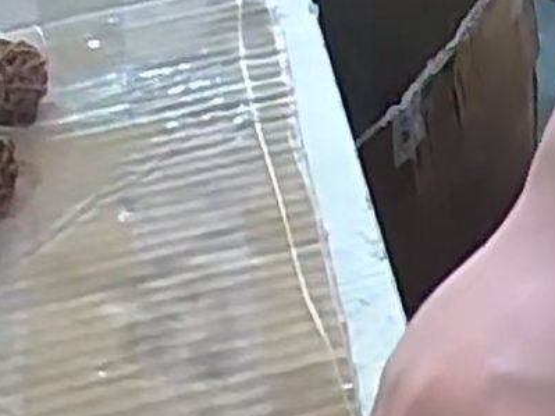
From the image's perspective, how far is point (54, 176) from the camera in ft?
1.58

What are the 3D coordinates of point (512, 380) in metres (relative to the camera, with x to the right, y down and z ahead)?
(0.059, 0.043, 0.255)

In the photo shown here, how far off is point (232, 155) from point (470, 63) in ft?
1.05

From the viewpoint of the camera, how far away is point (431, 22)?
109.8cm

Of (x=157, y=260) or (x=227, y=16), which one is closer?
(x=157, y=260)

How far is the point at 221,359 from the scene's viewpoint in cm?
40.6

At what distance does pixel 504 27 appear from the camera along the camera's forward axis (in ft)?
2.51

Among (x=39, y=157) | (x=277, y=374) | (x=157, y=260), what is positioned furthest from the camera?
(x=39, y=157)

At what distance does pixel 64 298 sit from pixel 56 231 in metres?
0.04

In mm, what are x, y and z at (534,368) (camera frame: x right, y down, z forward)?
(65, 40, 257)

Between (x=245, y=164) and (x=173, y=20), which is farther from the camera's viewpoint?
(x=173, y=20)

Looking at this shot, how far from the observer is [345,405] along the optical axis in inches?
15.18

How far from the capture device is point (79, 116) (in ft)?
1.65

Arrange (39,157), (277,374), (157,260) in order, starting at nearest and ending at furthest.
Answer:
(277,374)
(157,260)
(39,157)

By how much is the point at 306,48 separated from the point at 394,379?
0.26 meters

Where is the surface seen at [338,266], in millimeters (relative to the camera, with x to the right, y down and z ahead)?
(25, 24, 428)

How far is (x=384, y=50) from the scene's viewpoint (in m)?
1.12

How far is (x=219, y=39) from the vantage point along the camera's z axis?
0.52m

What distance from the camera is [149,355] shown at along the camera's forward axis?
41.3cm

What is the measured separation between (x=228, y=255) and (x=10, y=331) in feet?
0.30

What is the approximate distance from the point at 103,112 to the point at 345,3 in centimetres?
62.8

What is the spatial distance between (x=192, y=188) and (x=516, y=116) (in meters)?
0.44
